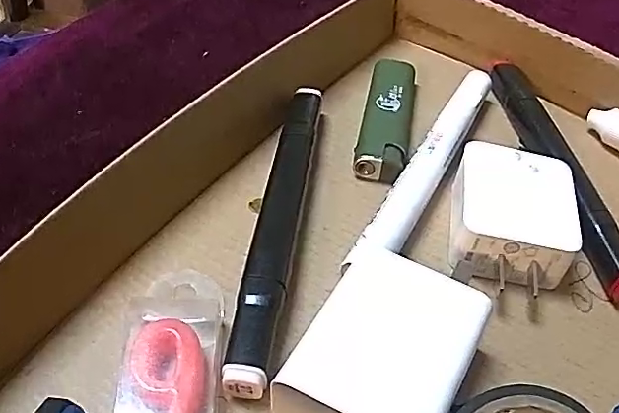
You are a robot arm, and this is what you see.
Prompt: Rotate this picture by 180°. Which side is the white power bank on relative to the white charger, left or right? Answer in JSON.
Response: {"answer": "right"}

Prompt: Is the white power bank's center x pixel coordinate less than the white charger's? Answer in JSON.
Response: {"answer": "yes"}

Prompt: Suppose scene points in front of the lens get negative z values. Which object's z is the minimum of the two, the white power bank or the green lighter? Answer in JSON.
Response: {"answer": "the green lighter"}

